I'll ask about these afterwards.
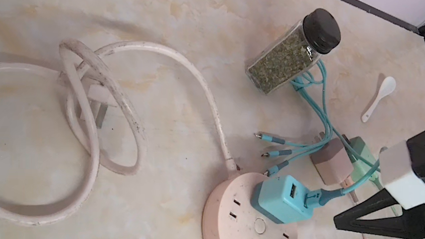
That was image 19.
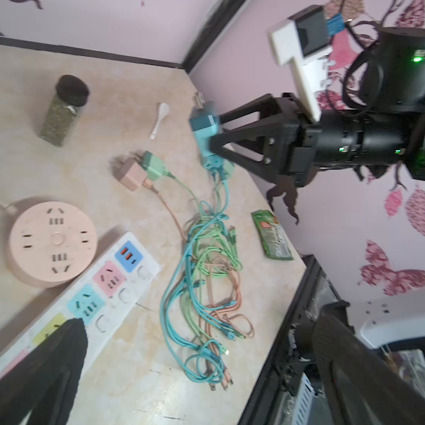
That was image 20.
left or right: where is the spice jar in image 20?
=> left
